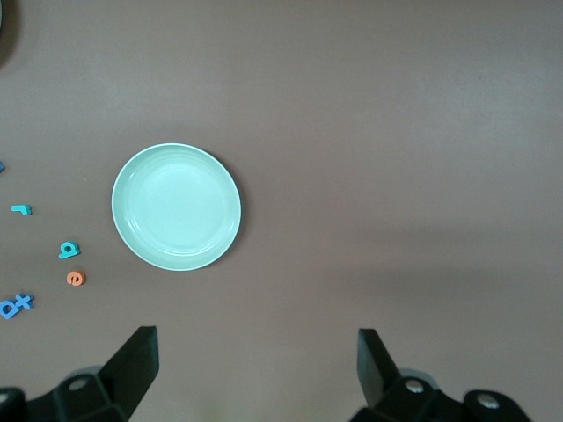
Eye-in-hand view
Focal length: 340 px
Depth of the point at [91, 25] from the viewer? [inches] 19.5 in.
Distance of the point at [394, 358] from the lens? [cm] 58.7 cm.
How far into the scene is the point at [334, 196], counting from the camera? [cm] 53.8 cm.
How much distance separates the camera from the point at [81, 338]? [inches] 23.3 in.
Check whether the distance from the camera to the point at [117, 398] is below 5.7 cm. No.
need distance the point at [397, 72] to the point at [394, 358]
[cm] 46.9 cm.
